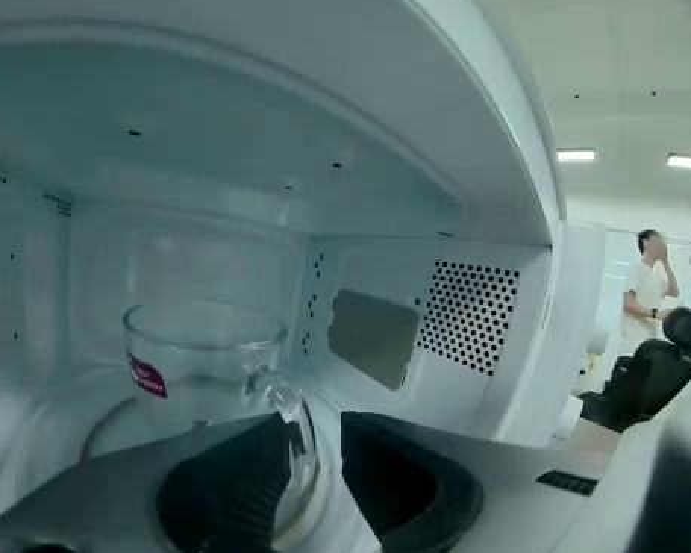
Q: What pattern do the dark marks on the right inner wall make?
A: A grid of small round holes
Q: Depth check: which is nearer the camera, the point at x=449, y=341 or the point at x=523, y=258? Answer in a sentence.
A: Weighing the point at x=449, y=341 against the point at x=523, y=258 for camera distance, the nearer is the point at x=523, y=258.
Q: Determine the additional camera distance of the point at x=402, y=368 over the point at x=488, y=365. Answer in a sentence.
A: The point at x=402, y=368 is more remote from the camera than the point at x=488, y=365 by 4.8 centimetres.
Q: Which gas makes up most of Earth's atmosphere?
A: Nitrogen
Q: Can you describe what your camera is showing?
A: A gripper is at the handle of a clear glass cup inside a white microwave, with a person in a light shirt standing in the room to the right.
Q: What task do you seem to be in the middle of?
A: Moving a glass cup into or out of a microwave
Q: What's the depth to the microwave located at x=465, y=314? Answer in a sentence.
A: The picture puts the microwave located at x=465, y=314 at a depth of 14.6 centimetres.
